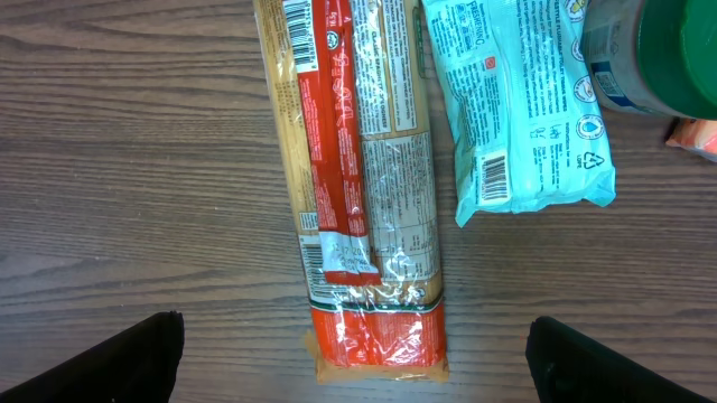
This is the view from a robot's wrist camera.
> What would it take, sideways and vertically, for the arm to point at the pale teal packet at pixel (533, 161)?
Right by 89 millimeters and up by 13 millimeters
> Find the gripper-frame vertical offset from the pointing axis to the round green lid at pixel (678, 22).
Up by 75 millimeters
> How far does the round green lid at pixel (678, 22) sit to either side of the jaws?
Right by 99 millimeters
> How far to the side of the end effector does the small barcode at pixel (496, 191) lie?
Right by 75 millimeters
> fingertips to the round green lid at pixel (678, 22), forward component along the gripper's axis only?
52 millimeters
> what's the forward distance to the pale teal packet at pixel (533, 161) from the fingertips along the tool axis
103 millimeters
> How far does the TCP still need to travel forward to reach the level of the small barcode at pixel (496, 191)?
107 millimeters
